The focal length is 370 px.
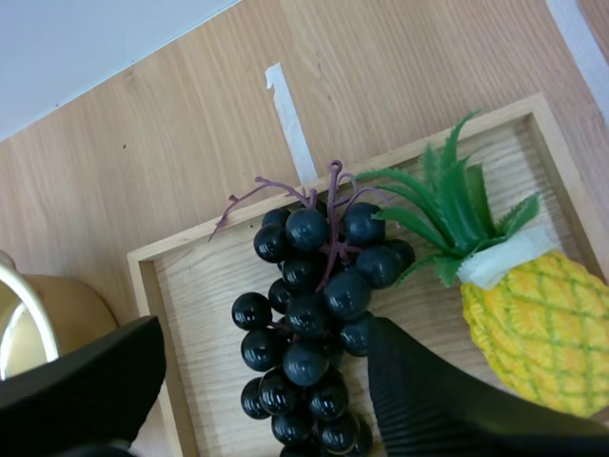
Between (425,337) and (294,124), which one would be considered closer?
(425,337)

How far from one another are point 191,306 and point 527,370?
0.20 m

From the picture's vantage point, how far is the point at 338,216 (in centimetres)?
19.2

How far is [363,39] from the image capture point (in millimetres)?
229

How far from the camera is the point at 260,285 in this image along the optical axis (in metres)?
0.23

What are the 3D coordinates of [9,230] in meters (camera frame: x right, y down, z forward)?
(-0.260, -0.001, 0.318)

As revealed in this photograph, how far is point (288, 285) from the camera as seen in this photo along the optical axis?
189 millimetres

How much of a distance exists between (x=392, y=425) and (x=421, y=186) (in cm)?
10.0

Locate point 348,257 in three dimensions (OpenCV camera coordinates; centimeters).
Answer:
(2.1, 1.3, 18.7)

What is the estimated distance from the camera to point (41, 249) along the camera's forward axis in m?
0.30

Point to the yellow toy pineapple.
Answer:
[534,328]

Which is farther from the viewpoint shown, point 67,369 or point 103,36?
point 103,36

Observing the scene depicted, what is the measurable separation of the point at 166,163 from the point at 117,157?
4.8cm

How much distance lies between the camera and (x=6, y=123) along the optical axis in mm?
307

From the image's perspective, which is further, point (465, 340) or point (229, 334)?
point (229, 334)

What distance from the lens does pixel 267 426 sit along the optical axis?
226 mm

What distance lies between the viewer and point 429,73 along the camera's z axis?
21.5 cm

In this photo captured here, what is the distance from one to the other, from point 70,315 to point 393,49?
26.3 centimetres
